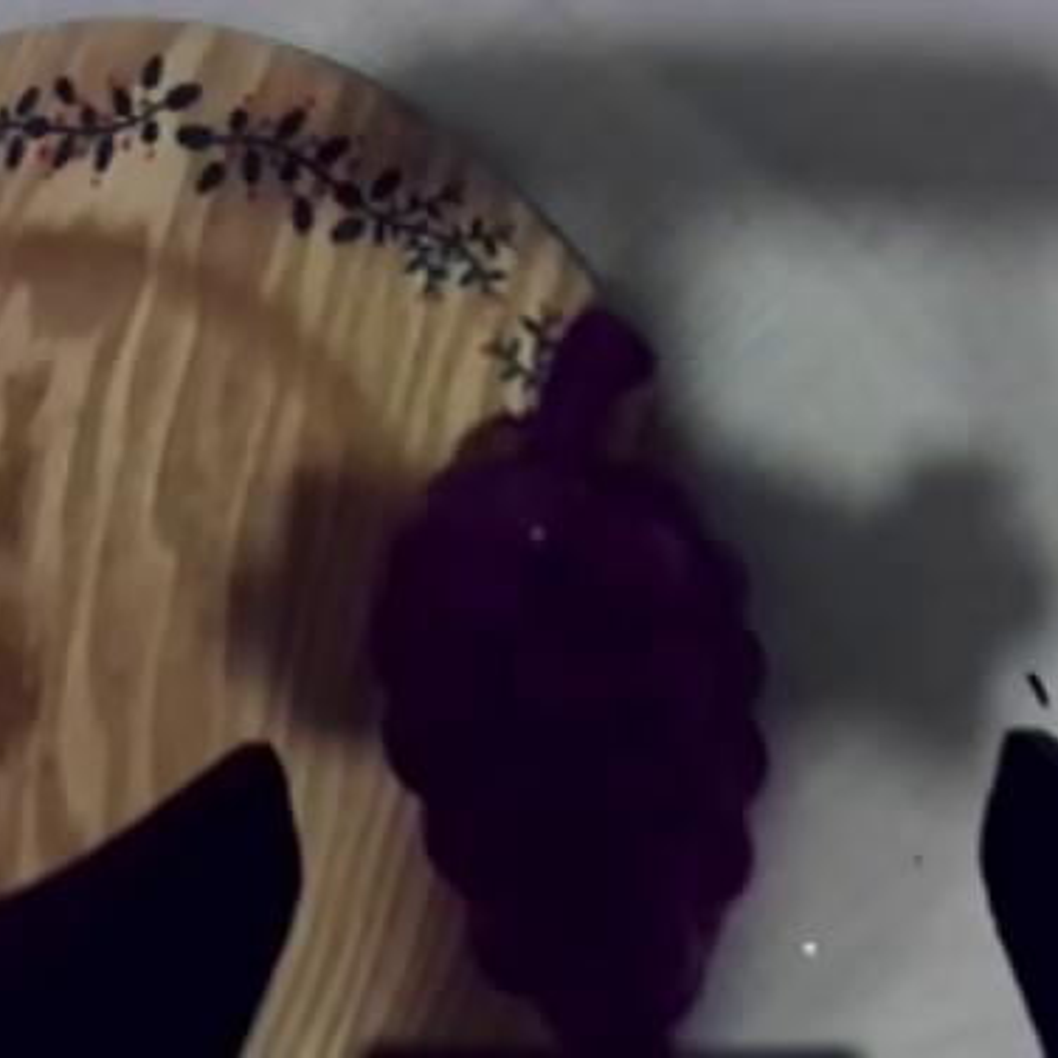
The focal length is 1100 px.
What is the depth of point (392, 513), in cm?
20.3
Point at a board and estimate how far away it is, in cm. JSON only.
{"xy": [18, 448], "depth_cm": 20.2}
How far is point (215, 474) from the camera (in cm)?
20.2
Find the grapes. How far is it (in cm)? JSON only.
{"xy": [578, 704], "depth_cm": 15.1}
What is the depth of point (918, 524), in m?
0.210
